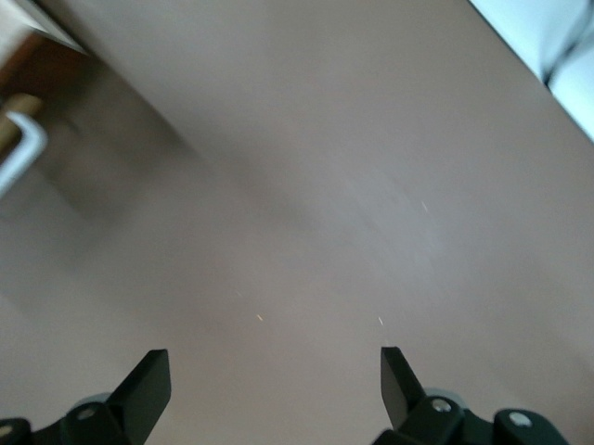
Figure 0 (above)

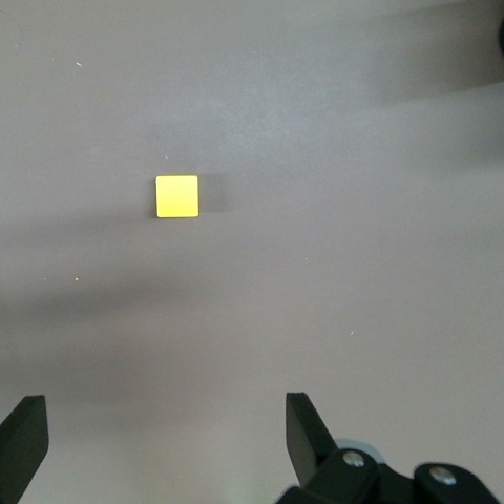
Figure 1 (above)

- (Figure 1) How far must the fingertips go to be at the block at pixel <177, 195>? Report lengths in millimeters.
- Approx. 346 millimetres
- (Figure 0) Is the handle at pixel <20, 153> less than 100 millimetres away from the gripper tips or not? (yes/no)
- No
